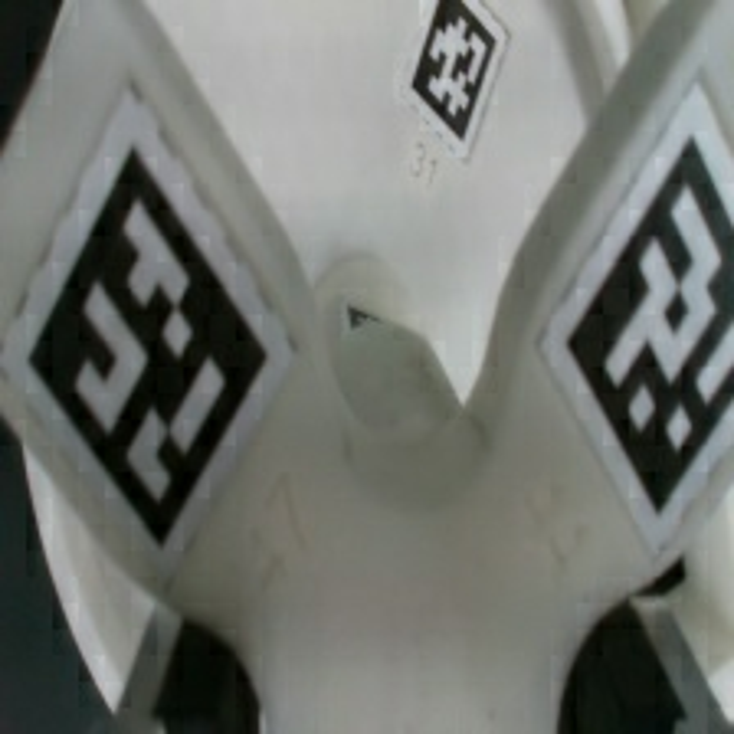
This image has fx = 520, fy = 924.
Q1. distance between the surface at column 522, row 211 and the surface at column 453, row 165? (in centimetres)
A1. approx 2.6cm

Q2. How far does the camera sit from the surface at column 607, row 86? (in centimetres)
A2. 16.3cm.

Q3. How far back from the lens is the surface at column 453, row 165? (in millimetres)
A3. Depth: 169mm.

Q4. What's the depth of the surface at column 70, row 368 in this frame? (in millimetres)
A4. The depth is 58mm.

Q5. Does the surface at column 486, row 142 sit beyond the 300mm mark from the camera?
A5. no

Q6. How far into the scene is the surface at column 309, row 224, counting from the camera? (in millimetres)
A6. 165mm, roughly.

